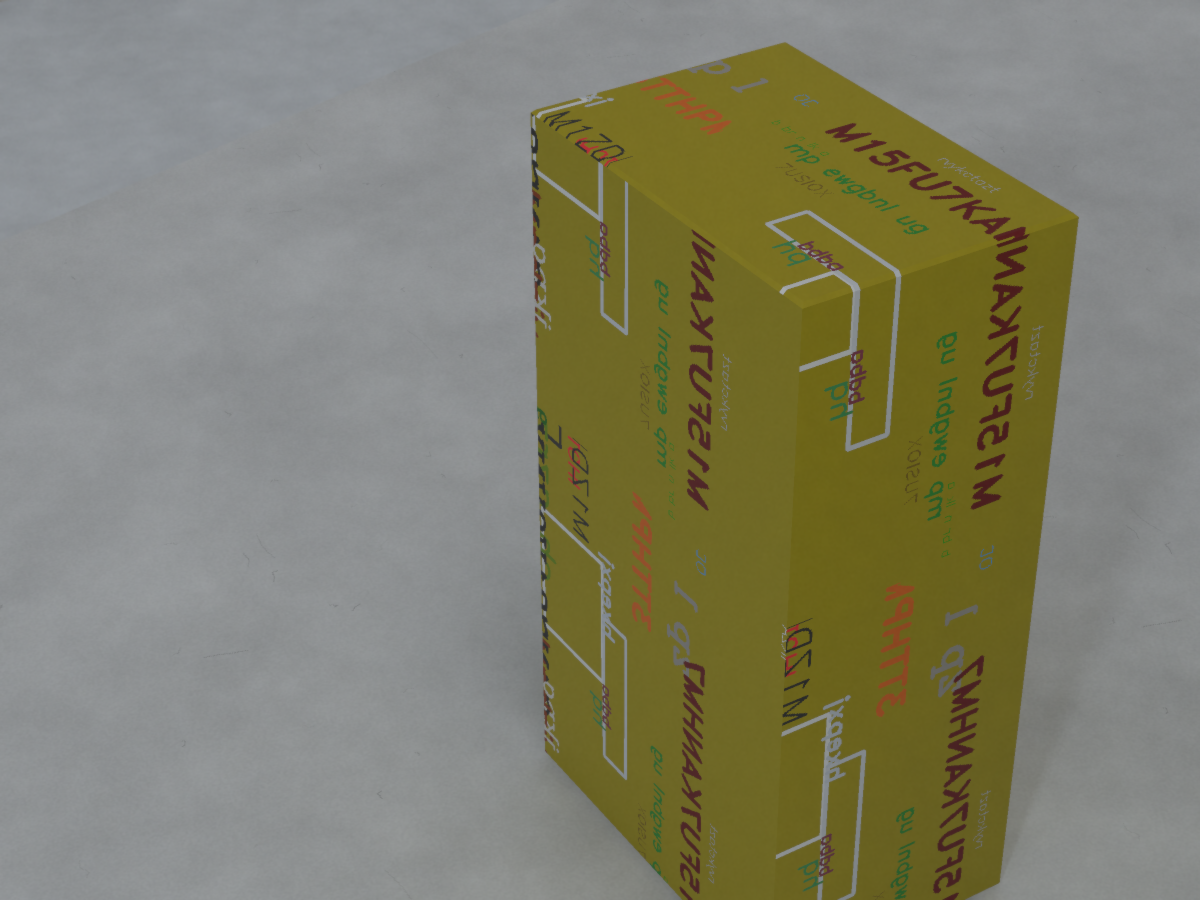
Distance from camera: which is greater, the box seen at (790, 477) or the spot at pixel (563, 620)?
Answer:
spot at pixel (563, 620)
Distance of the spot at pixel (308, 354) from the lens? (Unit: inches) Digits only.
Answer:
28.1
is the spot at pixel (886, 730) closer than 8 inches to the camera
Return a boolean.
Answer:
false
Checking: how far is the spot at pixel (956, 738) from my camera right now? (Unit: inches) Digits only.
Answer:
19.3
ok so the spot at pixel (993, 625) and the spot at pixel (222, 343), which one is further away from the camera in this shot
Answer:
spot at pixel (222, 343)
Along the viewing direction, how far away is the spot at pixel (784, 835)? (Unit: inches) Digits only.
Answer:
18.7
